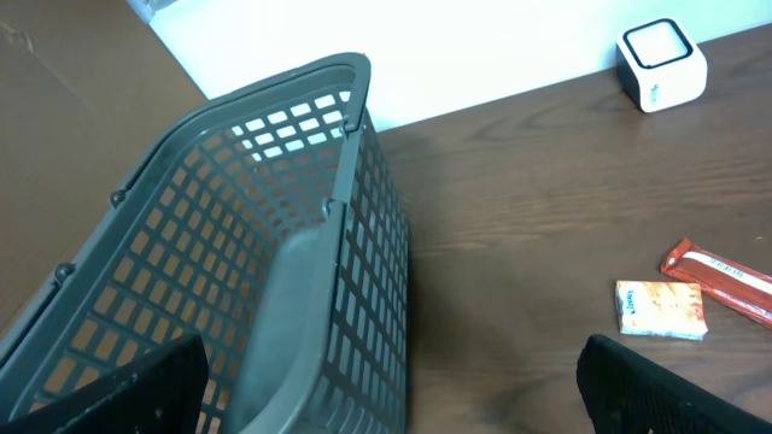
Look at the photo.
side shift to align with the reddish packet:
340 millimetres right
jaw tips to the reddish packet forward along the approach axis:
245 millimetres
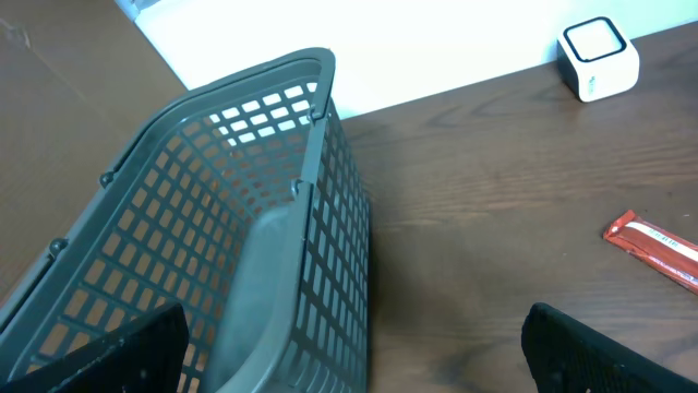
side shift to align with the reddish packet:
340 millimetres right
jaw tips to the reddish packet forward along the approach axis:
254 millimetres
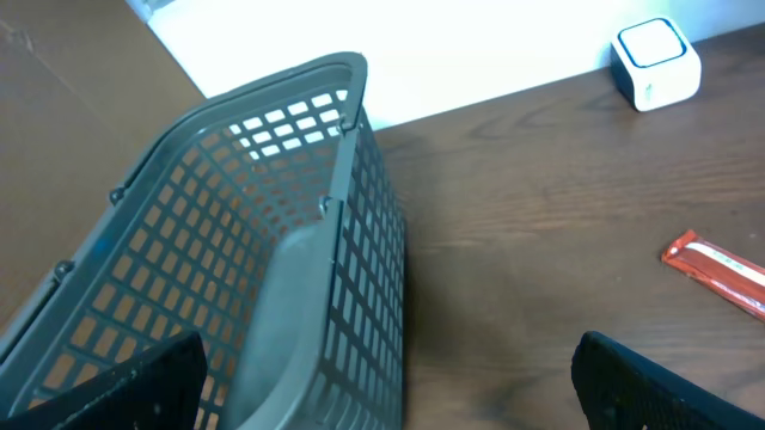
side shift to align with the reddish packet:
344 millimetres right
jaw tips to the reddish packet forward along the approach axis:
246 millimetres
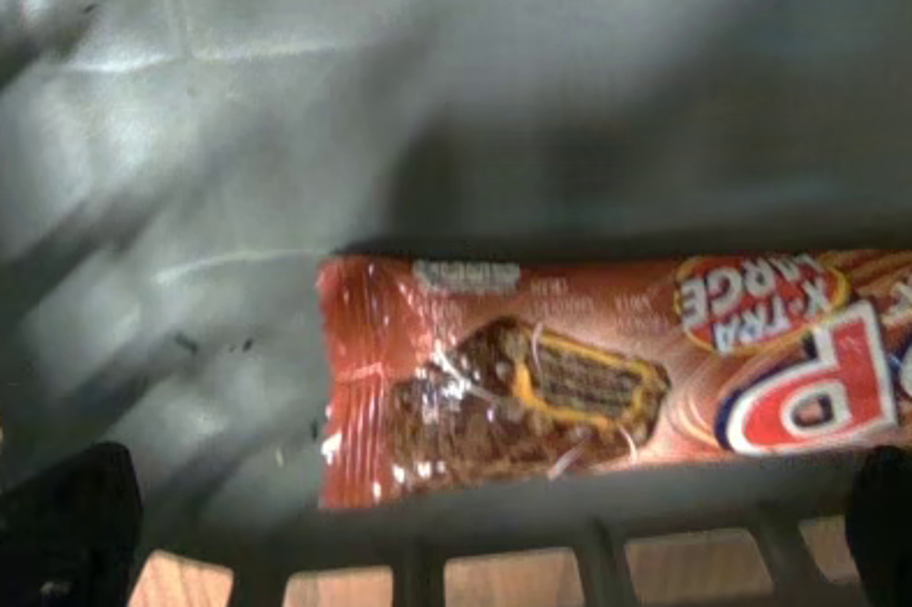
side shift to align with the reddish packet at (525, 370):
8 millimetres right
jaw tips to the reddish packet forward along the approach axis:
39 millimetres
